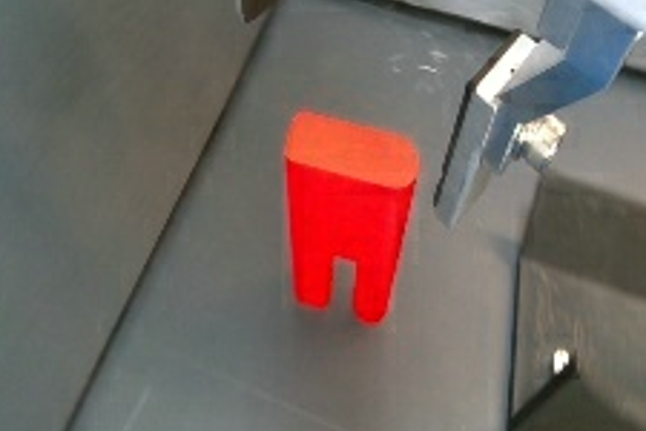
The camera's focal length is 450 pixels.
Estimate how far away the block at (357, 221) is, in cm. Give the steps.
True size ≈ 5.2 cm
Edge pixels: (288, 206), (406, 232)
Apparent size = √((406 - 288)² + (232 - 206)²) = 121 px
Distance = focal length × true size / apparent size = 450 × 5.2 / 121 = 19.3 cm
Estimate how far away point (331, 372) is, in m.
0.241
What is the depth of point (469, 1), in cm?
35.2
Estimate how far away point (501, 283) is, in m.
0.265
